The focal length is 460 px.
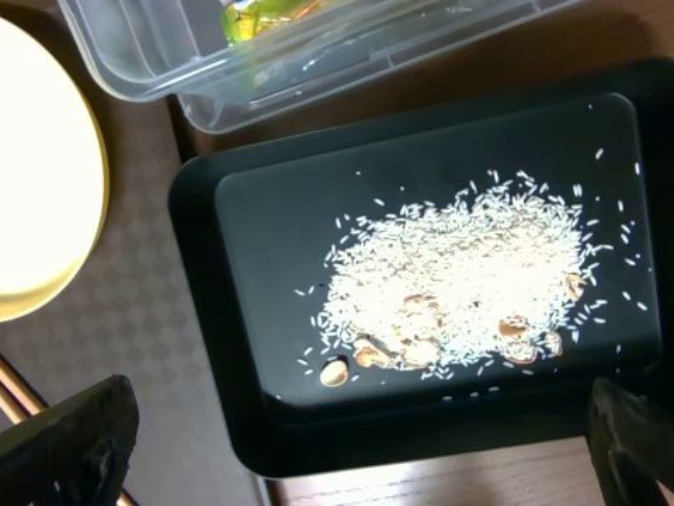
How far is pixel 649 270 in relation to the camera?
0.26 metres

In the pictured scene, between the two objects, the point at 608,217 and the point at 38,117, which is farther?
the point at 38,117

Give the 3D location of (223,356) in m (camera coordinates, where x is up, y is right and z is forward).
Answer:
(-0.060, -0.066, 0.270)

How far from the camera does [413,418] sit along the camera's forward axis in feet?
0.93

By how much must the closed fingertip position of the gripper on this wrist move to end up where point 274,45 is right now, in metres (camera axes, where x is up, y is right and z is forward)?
(0.111, -0.027, 0.074)

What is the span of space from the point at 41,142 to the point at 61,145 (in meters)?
0.01

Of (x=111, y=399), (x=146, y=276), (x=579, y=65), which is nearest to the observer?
(x=111, y=399)

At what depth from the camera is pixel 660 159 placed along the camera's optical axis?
0.776 ft

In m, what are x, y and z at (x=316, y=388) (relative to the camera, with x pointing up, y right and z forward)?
(-0.087, -0.013, 0.292)

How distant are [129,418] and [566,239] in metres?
0.24

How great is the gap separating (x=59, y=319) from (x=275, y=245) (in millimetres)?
155

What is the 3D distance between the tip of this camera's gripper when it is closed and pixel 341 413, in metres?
0.21

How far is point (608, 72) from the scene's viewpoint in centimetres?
21.7

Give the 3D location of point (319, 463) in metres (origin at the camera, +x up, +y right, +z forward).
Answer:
(-0.125, -0.010, 0.272)

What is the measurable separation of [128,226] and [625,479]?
0.28 metres

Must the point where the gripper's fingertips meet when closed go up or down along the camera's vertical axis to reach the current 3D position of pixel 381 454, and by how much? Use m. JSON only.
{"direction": "down", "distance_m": 0.084}

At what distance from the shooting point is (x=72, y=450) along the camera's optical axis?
7.9cm

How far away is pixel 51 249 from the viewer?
0.29 m

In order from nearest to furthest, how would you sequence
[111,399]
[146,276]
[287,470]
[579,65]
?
[111,399] < [579,65] < [287,470] < [146,276]

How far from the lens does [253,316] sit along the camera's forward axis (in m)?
0.29

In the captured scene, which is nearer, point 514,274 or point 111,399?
point 111,399

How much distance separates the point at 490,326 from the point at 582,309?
0.178 feet

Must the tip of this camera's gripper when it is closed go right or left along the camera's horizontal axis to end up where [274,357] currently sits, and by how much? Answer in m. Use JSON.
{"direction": "left", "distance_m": 0.043}

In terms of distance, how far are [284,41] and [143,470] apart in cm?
29.2

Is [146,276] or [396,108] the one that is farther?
[146,276]

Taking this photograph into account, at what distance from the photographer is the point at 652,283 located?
0.842ft

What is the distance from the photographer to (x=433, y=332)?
274 millimetres
